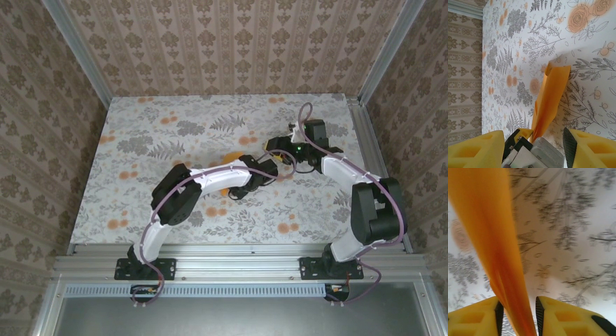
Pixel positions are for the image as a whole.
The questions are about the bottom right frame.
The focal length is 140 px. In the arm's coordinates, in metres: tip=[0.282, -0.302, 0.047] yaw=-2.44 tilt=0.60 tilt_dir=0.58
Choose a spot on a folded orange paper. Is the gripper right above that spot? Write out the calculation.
Folded orange paper: at (494, 238)
Spot straight below the gripper: (541, 279)
Offset right in the picture ~ -0.037 m
Offset up in the picture ~ 0.035 m
Picture right, in the arm's axes = (cos(yaw), sin(yaw)) = (cos(-2.44), sin(-2.44)) = (-0.764, -0.645)
Picture up, in the arm's axes = (-sin(yaw), cos(yaw)) = (0.645, -0.764)
Move = offset right * picture right + offset up * picture up = -0.037 * (-0.764, -0.645) + 0.035 * (0.645, -0.764) = (0.051, -0.003) m
Goal = tip + move = (0.282, -0.302) + (0.051, -0.003) = (0.333, -0.305) m
Length of the move = sqrt(0.051**2 + (-0.003)**2) = 0.051 m
Lined up (within 0.02 m)? 0.051 >= 0.02, so no
